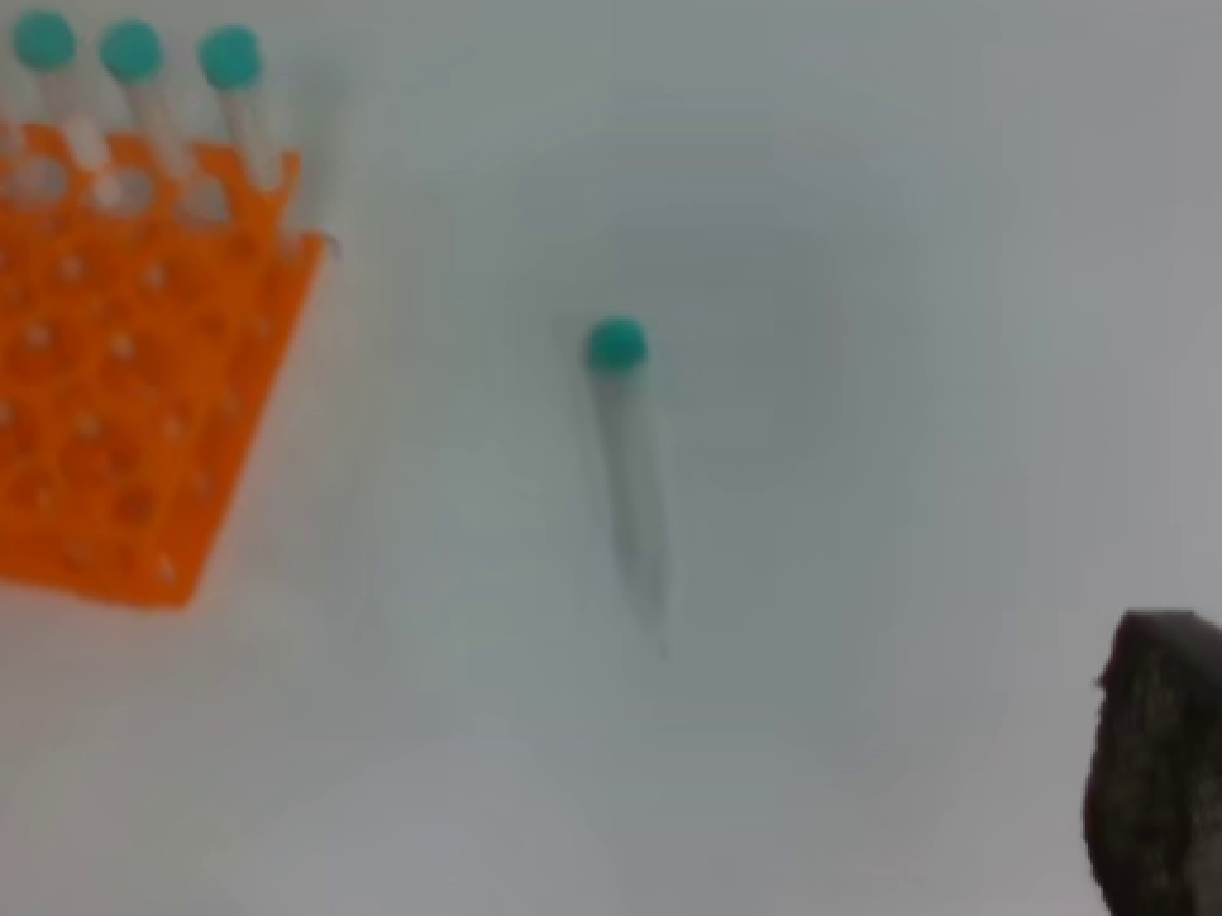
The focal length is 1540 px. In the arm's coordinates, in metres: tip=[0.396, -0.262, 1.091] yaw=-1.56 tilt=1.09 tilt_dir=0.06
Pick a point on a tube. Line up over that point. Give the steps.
Tube: pixel (628, 451)
Where the gripper would land: below the image
Offset right in the image ~ 0.047 m
Offset up in the image ~ 0.261 m
Image right, in the arm's axes = (cos(yaw), sin(yaw)) = (cos(-1.56), sin(-1.56)) = (0.011, -1.000)
Image up, in the arm's axes = (-sin(yaw), cos(yaw)) = (1.000, 0.011)
Move = offset right * image right + offset up * image up = 0.047 * (0.011, -1.000) + 0.261 * (1.000, 0.011) = (0.262, -0.044) m
New position = tip + move = (0.396, -0.262) + (0.262, -0.044) = (0.658, -0.306) m
Distance to move = sqrt(0.262**2 + (-0.044)**2) = 0.266 m
Lined up before the move (within 0.02 m)? 0.266 >= 0.02, so no
